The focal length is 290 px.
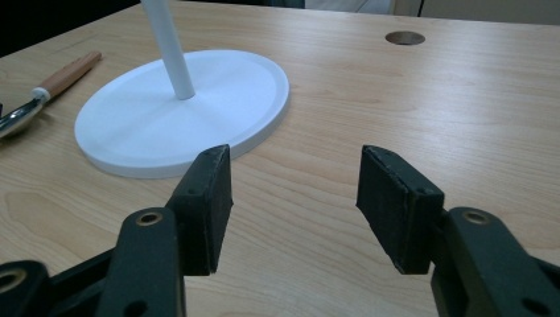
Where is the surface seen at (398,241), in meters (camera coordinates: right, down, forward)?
(0.033, 0.023, 0.079)

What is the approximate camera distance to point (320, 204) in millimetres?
191

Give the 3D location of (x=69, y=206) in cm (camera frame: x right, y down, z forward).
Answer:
(-15.2, 3.5, 20.6)

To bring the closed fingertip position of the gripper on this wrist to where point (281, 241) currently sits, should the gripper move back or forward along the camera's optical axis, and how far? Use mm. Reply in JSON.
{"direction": "forward", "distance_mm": 61}

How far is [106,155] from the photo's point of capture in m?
0.23

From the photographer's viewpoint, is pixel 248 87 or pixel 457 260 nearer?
pixel 457 260

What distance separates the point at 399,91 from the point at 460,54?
114 millimetres

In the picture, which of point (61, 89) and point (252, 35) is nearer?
point (61, 89)

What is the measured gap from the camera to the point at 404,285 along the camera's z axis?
149 millimetres

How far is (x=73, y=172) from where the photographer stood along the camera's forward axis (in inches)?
9.17

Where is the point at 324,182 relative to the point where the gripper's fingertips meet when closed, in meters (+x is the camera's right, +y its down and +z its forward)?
(0.023, 0.011, 0.092)

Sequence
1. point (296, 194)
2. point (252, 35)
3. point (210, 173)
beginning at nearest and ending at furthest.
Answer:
point (210, 173) < point (296, 194) < point (252, 35)

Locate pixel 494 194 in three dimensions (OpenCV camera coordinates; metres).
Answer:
(0.140, 0.024, 0.186)

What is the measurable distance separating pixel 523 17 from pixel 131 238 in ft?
5.40

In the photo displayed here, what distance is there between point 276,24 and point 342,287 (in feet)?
1.33

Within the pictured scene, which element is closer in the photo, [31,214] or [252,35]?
[31,214]

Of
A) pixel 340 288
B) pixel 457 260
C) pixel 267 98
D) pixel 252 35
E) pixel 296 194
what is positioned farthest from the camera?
pixel 252 35

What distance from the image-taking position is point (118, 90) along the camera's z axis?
1.009ft

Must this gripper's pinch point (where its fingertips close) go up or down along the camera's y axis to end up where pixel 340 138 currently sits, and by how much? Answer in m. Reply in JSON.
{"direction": "up", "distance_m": 0.023}

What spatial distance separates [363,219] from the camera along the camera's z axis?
17.9 centimetres

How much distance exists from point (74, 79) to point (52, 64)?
10.7 cm

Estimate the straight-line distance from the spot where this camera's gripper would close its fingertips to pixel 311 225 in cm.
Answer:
7.7

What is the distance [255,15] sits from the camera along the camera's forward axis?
491 mm

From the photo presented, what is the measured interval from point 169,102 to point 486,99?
29.8cm

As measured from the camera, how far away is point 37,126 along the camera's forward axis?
28.9 centimetres

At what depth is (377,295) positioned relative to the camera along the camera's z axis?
5.77 inches

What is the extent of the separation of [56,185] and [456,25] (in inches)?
19.48
